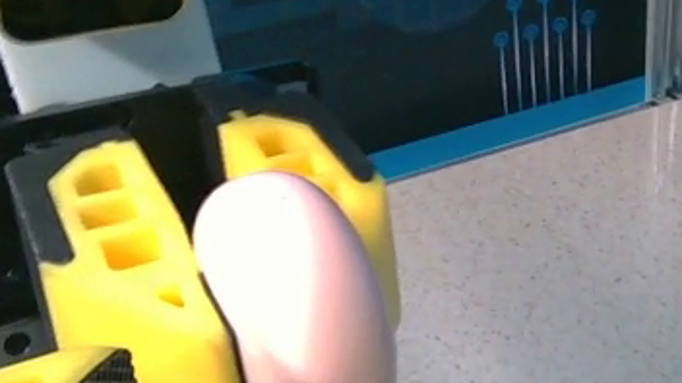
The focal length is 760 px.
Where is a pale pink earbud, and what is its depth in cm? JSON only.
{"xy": [285, 264], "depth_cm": 11.5}
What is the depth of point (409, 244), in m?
0.693
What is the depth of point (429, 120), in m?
0.865
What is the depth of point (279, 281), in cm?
11.5
